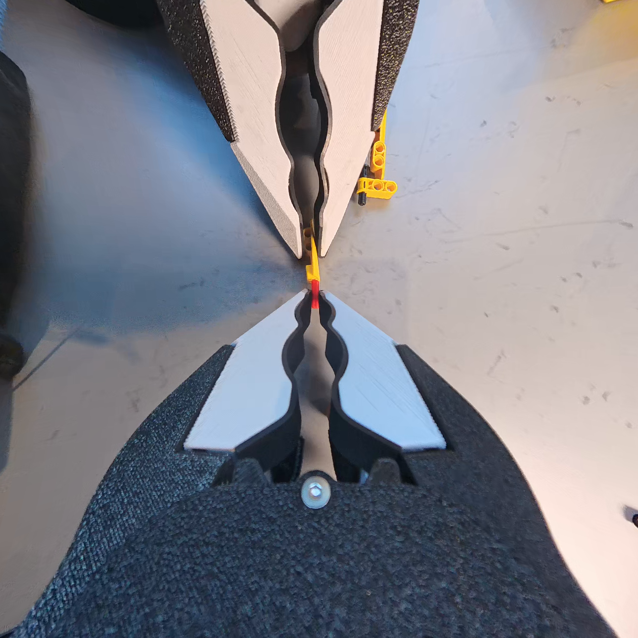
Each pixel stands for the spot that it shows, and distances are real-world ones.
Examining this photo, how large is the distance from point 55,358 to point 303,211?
16.4 cm

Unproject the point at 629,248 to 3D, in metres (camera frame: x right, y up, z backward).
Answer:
(0.196, 0.045, -0.169)

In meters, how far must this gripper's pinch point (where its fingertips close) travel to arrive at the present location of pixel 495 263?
0.111

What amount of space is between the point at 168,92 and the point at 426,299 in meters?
0.211

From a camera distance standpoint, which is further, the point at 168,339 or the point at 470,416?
the point at 168,339

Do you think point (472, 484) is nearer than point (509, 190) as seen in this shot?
Yes

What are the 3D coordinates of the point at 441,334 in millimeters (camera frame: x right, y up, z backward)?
(72, -9, -158)

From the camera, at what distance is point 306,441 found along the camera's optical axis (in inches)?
5.79

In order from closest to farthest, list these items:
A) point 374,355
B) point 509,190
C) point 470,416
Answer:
1. point 470,416
2. point 374,355
3. point 509,190

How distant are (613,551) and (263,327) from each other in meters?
0.221

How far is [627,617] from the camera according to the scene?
139 millimetres

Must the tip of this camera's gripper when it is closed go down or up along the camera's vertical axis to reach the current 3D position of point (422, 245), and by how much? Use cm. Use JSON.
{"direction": "up", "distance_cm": 3.1}

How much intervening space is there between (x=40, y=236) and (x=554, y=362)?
0.311 meters

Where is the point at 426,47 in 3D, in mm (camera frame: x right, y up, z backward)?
(74, 187, -184)

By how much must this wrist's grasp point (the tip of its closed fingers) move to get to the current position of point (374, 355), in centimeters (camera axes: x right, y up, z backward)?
(1.9, -2.7, 6.1)

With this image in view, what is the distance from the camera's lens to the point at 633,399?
6.12 inches

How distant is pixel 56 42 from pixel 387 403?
297 millimetres

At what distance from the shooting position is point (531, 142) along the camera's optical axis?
0.177m

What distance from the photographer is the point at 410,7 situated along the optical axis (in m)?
0.100

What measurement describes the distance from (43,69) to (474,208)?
291 mm

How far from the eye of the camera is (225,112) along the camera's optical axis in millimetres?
108

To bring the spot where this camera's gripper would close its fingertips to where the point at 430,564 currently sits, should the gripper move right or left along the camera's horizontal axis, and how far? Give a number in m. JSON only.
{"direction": "right", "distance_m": 0.018}

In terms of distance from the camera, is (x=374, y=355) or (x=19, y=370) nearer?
(x=374, y=355)

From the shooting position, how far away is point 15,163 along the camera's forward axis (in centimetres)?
15.4

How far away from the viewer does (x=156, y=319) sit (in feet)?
0.504

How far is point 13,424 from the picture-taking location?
5.63 inches

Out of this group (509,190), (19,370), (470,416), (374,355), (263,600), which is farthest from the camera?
(509,190)
